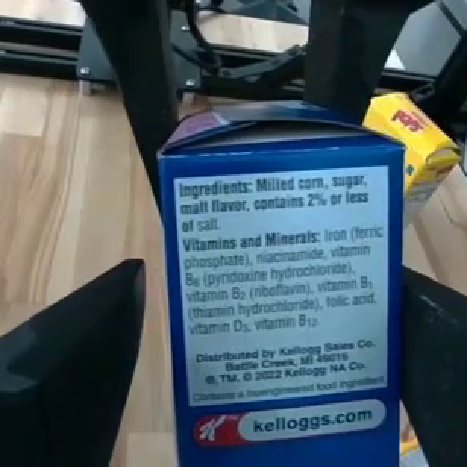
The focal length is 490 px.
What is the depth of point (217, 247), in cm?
8.4
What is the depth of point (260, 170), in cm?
8.2
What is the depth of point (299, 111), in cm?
10.1
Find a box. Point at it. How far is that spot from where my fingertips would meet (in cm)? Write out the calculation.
Where the fingertips would meet: pixel (265, 284), depth ≈ 11.0 cm
Box: pixel (282, 176), depth ≈ 8.2 cm
Forward = object depth - fingertip depth = 8.2 - 11.0 = -2.8 cm
Right of the fingertips ≈ 0.0 cm
Down from the fingertips ≈ -2.3 cm
Distance = √(forward² + right² + down²) = √((-2.8)² + 0.0² + (-2.3)²) = 3.6 cm
